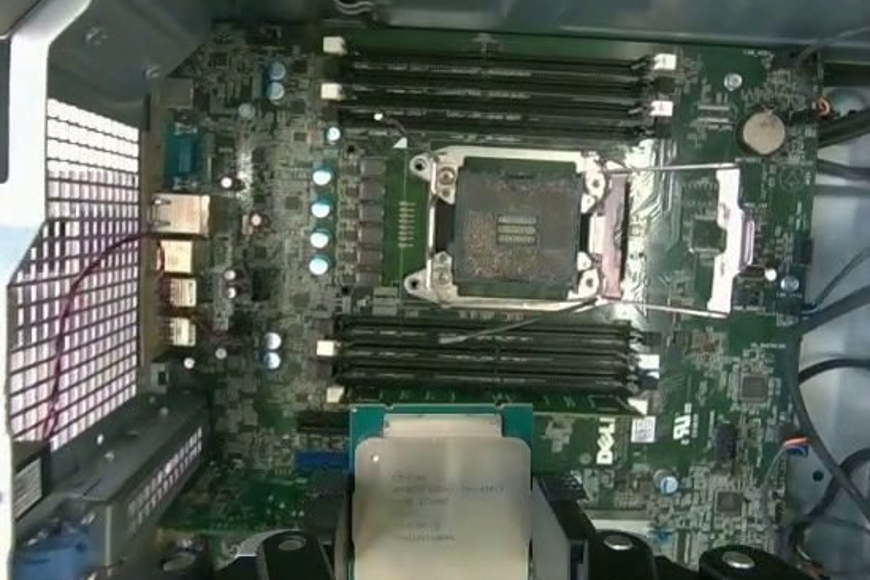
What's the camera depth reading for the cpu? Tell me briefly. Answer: 146 mm, roughly.
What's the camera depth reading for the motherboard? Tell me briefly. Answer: 297 mm, roughly.
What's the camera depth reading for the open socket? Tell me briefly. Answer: 296 mm, roughly.
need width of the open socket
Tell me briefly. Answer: 70 mm wide.
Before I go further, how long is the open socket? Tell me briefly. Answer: 135 mm end to end.
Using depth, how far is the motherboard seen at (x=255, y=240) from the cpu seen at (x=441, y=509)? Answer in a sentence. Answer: The distance is about 183 mm.
